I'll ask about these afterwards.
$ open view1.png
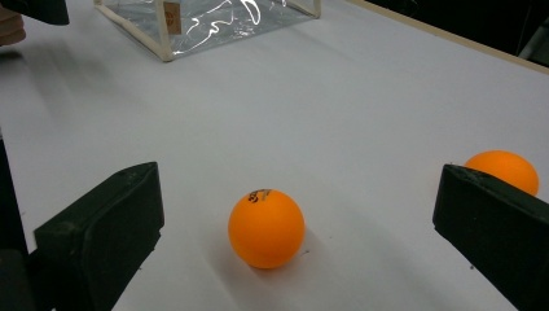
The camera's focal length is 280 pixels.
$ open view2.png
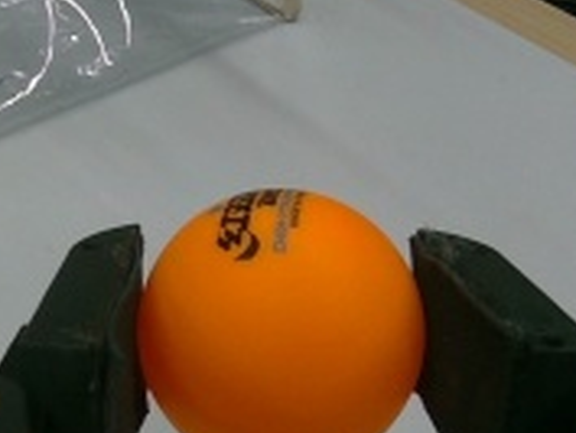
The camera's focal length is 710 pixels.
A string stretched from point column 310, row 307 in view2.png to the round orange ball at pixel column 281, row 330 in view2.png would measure 0.4 centimetres.
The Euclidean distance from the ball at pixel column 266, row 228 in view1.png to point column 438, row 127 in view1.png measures 19.9 centimetres.
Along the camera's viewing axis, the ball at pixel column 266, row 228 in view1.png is 13.2 centimetres out.
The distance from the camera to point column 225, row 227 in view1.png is 16.9 centimetres.
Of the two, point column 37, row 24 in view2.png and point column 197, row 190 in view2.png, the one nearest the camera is point column 197, row 190 in view2.png.
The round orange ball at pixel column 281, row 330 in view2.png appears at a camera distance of 7.1 centimetres.
